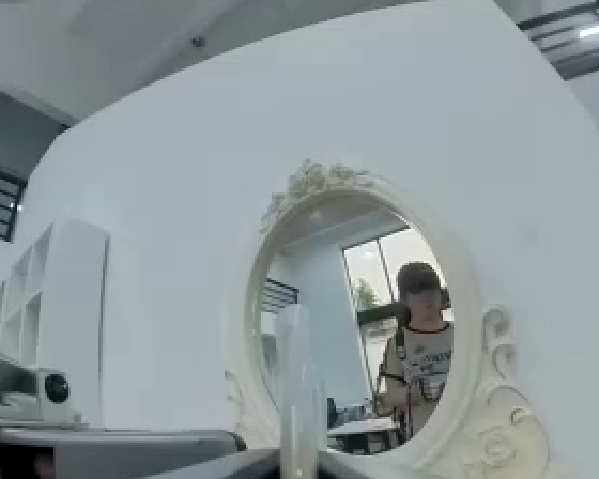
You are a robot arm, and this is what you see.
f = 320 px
Q: How far from the camera would you say the point at column 533, row 375 is, in cm? Digits only.
A: 41.3
Q: What distance is the point at column 563, row 272 from the camera at, in cm? Digits only.
A: 44.4
Q: Please report the distance between the lens and the point at column 108, row 41. (Unit: cm) Digits only.
A: 351.3
Q: Is the point at column 572, row 189 nearer the camera than the point at column 202, row 69, or is it the reverse?
A: point at column 572, row 189
